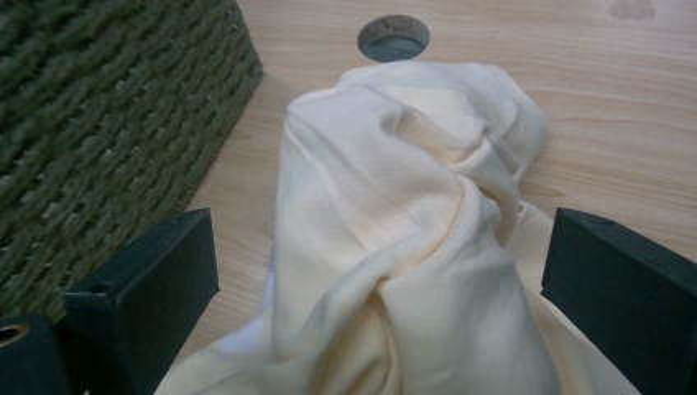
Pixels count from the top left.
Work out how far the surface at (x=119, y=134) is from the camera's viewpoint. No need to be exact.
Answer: It's 15 cm away.
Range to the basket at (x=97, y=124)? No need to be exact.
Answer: It's 14 cm away.
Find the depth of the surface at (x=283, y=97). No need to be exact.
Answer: Close to 23 cm.
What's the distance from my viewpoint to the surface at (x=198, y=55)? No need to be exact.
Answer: Around 18 cm.
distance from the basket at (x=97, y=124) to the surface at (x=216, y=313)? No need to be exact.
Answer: Around 10 cm.
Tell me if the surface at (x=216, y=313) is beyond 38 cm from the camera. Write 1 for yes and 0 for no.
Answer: 0
